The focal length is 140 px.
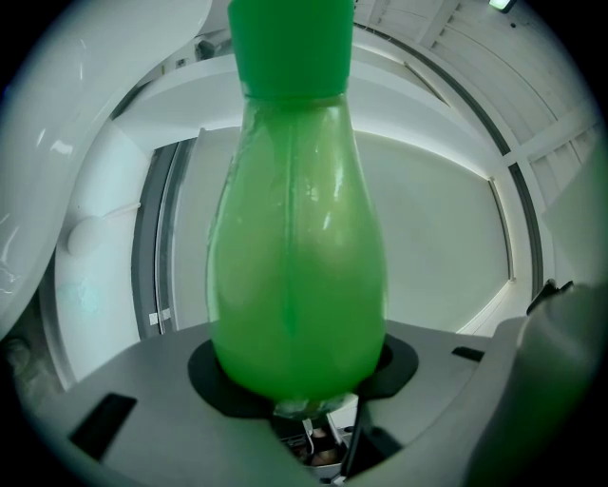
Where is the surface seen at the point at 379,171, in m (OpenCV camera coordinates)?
(0.166, -0.155, 0.273)

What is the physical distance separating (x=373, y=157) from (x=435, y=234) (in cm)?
23.0

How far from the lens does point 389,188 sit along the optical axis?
27.1cm

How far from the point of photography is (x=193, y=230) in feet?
1.03

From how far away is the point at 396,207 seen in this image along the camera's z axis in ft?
0.88

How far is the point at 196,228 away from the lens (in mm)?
314

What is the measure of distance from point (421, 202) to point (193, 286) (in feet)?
1.95

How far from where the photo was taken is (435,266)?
26.2 centimetres

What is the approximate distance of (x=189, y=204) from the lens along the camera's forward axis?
318 millimetres

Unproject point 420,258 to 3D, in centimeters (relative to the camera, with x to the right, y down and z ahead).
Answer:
(25.6, 3.4, 26.3)

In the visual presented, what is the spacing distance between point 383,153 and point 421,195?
0.13 m

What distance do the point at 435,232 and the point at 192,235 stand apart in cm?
59.7

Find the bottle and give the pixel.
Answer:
[295, 257]

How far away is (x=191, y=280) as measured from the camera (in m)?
0.31

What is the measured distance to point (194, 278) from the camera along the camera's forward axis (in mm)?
309
